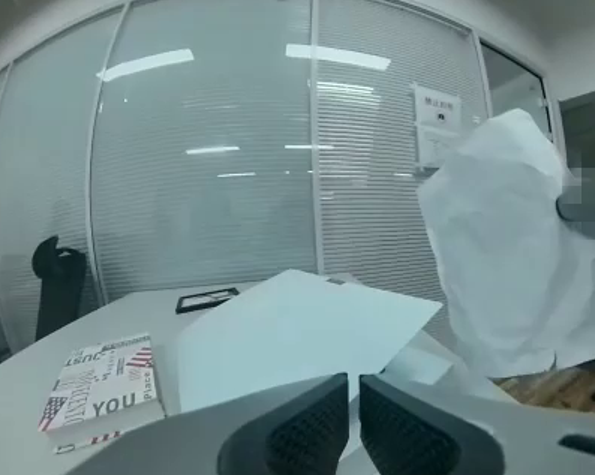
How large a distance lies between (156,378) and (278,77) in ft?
3.848

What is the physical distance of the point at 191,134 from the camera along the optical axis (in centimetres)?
96.8

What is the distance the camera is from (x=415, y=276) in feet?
3.440

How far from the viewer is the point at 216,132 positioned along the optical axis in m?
0.974

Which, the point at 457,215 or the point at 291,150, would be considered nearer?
the point at 457,215

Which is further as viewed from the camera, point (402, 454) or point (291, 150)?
point (291, 150)

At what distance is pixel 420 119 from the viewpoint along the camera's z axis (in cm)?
102.3

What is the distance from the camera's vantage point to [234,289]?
0.824 meters

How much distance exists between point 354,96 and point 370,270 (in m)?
0.857

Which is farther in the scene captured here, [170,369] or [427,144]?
[427,144]

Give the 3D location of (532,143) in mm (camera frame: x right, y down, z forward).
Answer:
(235, -111, 150)

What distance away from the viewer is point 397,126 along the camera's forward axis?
101.8 cm

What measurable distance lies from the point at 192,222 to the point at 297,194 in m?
0.467

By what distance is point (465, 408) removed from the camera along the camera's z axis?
46 mm

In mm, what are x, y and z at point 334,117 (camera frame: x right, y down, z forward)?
(154, -563, 1001)

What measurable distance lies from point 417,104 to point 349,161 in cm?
52.5

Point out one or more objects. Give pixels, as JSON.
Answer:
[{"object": "lifted paper", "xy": [522, 259]}, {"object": "folder", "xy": [282, 336]}]

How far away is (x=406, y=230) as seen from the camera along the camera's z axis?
1037 millimetres
